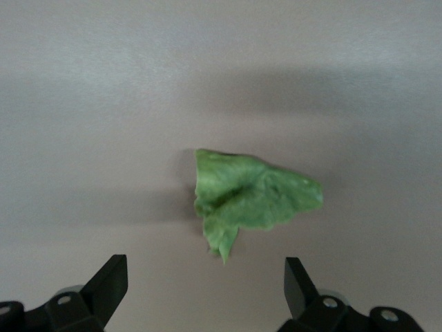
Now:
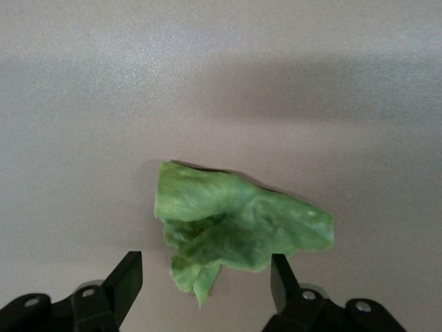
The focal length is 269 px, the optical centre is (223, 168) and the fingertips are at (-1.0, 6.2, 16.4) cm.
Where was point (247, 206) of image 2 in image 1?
[260, 178]
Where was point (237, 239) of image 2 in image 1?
[252, 205]
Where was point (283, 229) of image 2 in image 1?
[285, 196]
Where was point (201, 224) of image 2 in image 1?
[224, 197]
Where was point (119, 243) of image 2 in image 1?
[156, 219]
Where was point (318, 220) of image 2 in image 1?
[311, 186]
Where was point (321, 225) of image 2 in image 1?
[313, 190]
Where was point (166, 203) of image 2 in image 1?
[204, 177]
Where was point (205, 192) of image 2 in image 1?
[230, 169]
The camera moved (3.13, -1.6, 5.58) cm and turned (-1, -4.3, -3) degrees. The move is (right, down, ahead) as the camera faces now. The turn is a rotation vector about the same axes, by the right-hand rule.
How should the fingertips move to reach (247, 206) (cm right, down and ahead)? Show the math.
Match in image 1: (260, 178)
Lens distortion: small
Without the rotation = (260, 178) rotated by (1, 4.3, 3) degrees = (280, 176)
Shift in x = 280 - 247 = 33 px
Pixels from centre = 280 - 223 = 57 px
Depth = (focal length * move right - pixels from centre * move ahead) / shift = (269 * 3.13 - 57 * 5.58) / 33 = (841.97 - 318.06) / 33 = 523.91 / 33 = 15.9 cm
Right of the camera = (x - centre x) * depth / focal length = (247 - 223) * 15.9 / 269 = 1.4 cm
Down from the camera = (y - centre y) * depth / focal length = (206 - 168) * 15.9 / 269 = 2.2 cm
Offset = (right, down, depth) - fingertips = (1.4, 2.2, 15.9) - (-1.0, 6.2, 16.4) = (2.4, -4.0, -0.5) cm
Would closing now pinch that exact spot? no
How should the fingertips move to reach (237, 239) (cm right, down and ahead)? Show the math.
Match in image 1: (252, 205)
Lens distortion: small
Without the rotation = (252, 205) rotated by (1, 4.3, 3) degrees = (271, 203)
Shift in y = 203 - 239 = -36 px
Pixels from centre = 203 - 168 = 35 px
Depth = (focal length * move down - pixels from centre * move ahead) / shift = (269 * (-1.6) - 35 * 5.58) / (-36) = (-430.4 - 195.3) / (-36) = -625.7 / (-36) = 17.4 cm
Right of the camera = (x - centre x) * depth / focal length = (237 - 223) * 17.4 / 269 = 0.9 cm
Down from the camera = (y - centre y) * depth / focal length = (239 - 168) * 17.4 / 269 = 4.6 cm
Offset = (right, down, depth) - fingertips = (0.9, 4.6, 17.4) - (-1.0, 6.2, 16.4) = (1.9, -1.6, 1.0) cm
Would closing now pinch that exact spot? maybe
